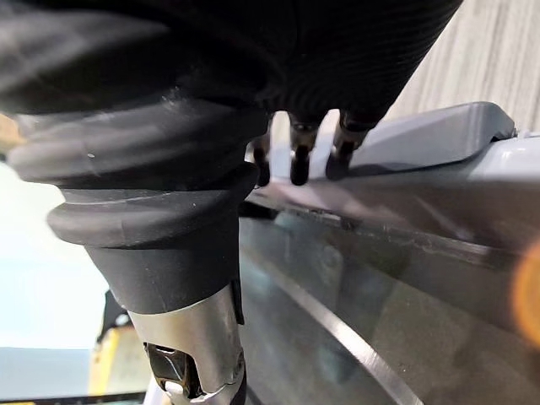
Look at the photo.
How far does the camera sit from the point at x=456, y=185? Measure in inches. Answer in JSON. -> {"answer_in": 4.2}
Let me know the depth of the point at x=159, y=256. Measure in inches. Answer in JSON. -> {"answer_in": 2.9}
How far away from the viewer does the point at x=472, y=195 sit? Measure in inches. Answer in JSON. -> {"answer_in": 4.2}
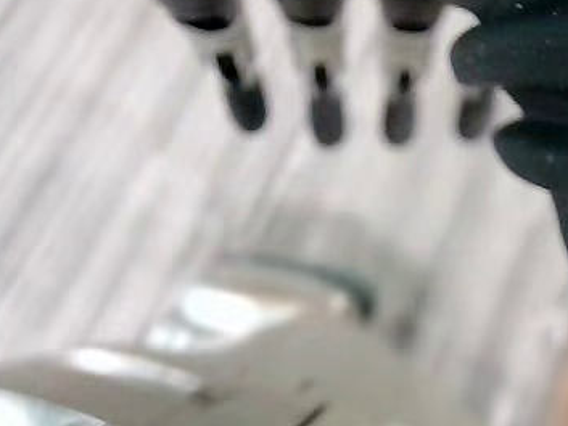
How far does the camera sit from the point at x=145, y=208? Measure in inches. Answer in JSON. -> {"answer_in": 22.0}
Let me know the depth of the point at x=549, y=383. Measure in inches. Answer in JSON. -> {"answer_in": 20.7}
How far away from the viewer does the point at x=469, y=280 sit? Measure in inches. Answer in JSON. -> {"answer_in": 21.4}
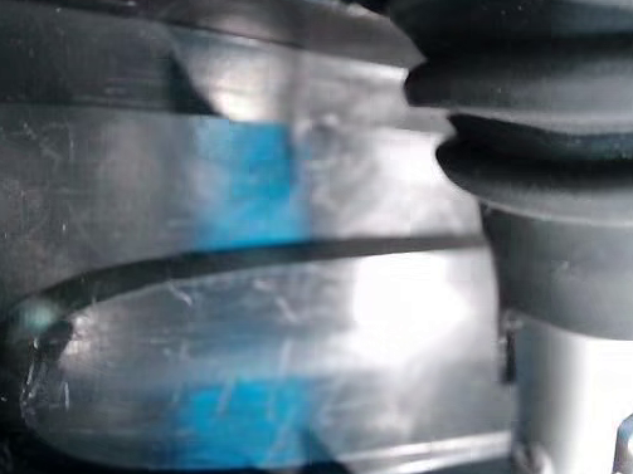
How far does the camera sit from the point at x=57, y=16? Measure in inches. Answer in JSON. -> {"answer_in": 4.0}
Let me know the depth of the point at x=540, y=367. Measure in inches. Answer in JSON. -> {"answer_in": 3.6}
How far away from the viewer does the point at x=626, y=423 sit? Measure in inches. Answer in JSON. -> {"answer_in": 3.7}
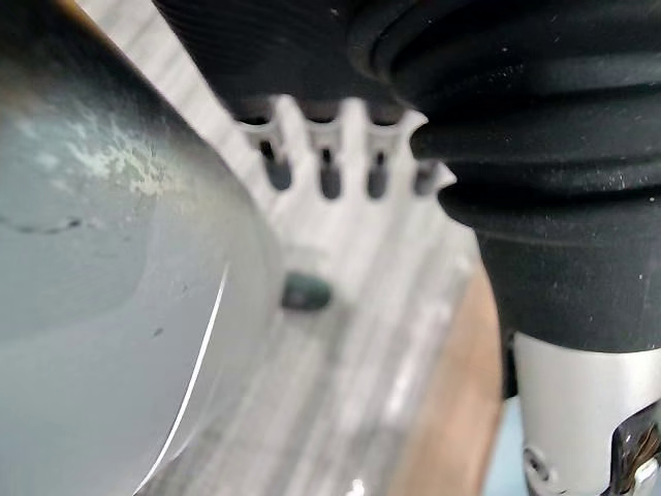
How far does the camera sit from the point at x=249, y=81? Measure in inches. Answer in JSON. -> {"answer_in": 3.7}
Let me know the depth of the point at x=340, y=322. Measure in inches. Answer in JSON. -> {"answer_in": 22.2}
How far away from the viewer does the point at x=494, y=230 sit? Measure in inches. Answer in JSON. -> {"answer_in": 2.7}
